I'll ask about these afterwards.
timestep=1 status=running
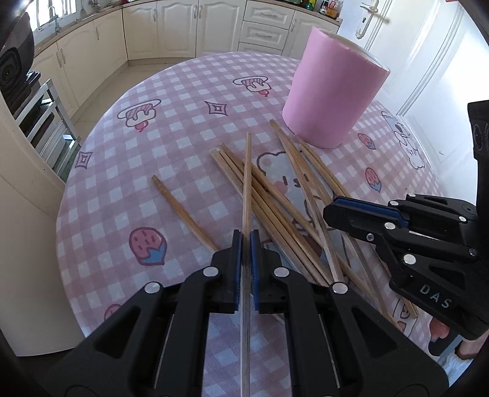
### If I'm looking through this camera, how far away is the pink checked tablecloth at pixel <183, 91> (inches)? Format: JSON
{"answer_in": 7.9}

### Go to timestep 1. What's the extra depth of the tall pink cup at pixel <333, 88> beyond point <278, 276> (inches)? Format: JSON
{"answer_in": 2.1}

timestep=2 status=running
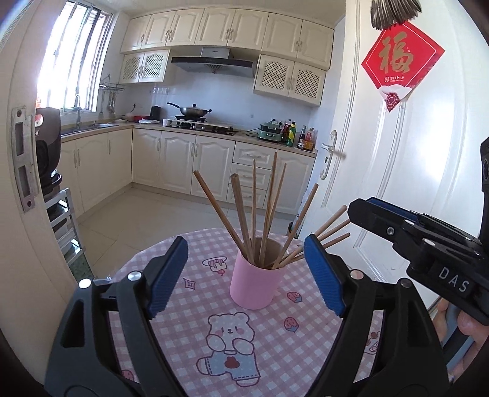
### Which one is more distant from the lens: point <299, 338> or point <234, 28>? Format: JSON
{"answer": "point <234, 28>"}

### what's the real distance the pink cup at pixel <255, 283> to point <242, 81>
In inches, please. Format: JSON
{"answer_in": 90.6}

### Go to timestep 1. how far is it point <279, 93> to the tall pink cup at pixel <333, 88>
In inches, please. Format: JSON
{"answer_in": 4.3}

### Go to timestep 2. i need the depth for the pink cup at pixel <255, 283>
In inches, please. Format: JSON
{"answer_in": 9.8}

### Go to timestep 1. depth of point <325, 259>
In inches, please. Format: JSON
{"answer_in": 5.1}

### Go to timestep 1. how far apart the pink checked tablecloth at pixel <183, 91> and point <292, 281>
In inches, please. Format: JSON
{"answer_in": 8.9}

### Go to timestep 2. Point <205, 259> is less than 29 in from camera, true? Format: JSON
{"answer": true}

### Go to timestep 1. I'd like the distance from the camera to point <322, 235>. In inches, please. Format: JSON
{"answer_in": 5.3}

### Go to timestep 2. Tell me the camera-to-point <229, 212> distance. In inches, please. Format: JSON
{"answer_in": 78.0}

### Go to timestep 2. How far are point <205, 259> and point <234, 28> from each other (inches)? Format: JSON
{"answer_in": 85.1}

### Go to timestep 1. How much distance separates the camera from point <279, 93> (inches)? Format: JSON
{"answer_in": 8.9}

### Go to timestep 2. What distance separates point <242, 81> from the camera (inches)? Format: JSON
{"answer_in": 80.3}

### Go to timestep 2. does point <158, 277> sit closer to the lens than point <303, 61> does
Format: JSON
{"answer": true}

